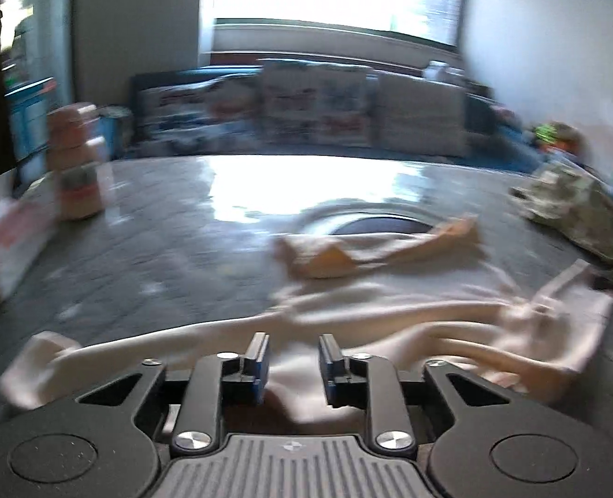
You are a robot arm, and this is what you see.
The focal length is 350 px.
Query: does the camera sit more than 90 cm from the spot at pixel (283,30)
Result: Yes.
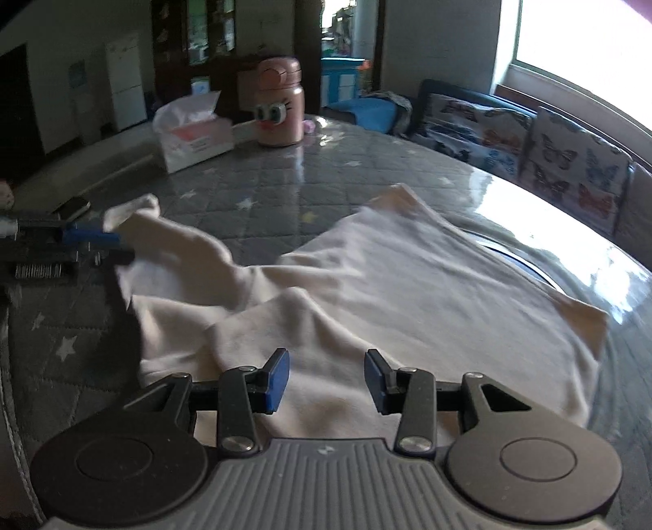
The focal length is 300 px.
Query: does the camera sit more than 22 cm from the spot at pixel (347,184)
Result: Yes.
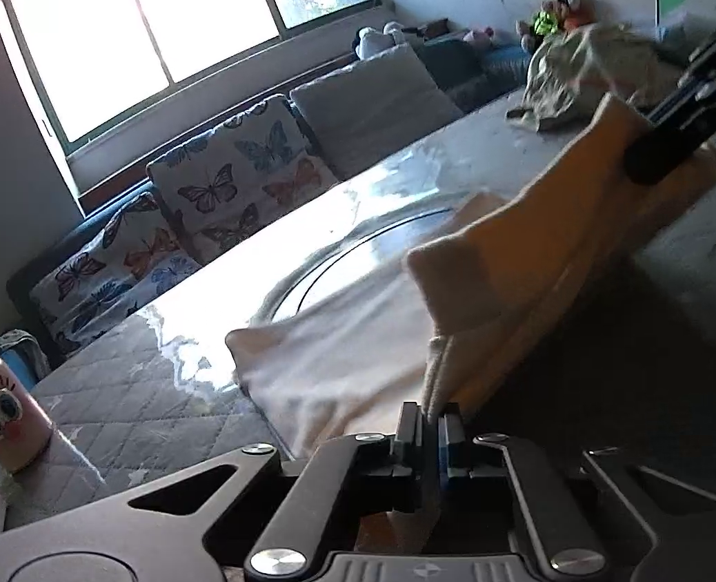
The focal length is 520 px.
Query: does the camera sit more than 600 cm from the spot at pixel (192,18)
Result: No.
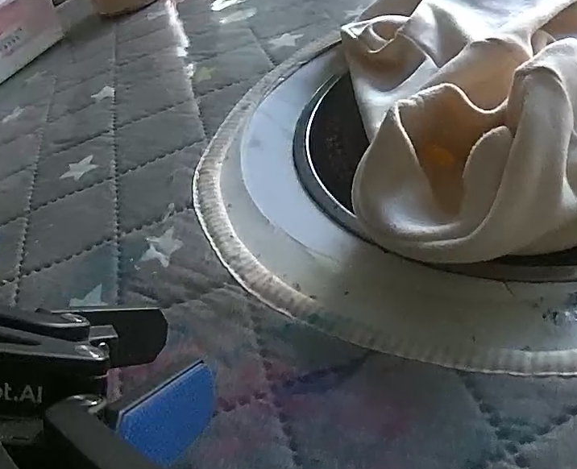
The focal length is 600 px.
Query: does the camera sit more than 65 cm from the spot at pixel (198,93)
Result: No.
